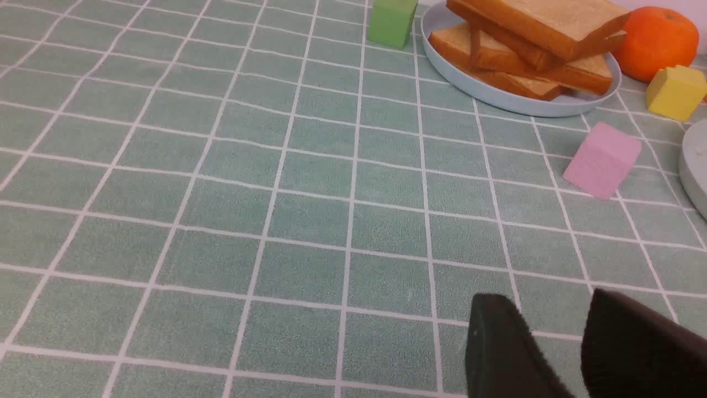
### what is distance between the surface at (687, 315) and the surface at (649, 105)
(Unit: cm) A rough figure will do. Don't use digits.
Twenty-four centimetres

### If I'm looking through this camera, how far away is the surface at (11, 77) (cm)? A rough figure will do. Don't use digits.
Thirty-five centimetres

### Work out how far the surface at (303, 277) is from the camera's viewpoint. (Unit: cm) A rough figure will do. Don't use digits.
Twenty-seven centimetres

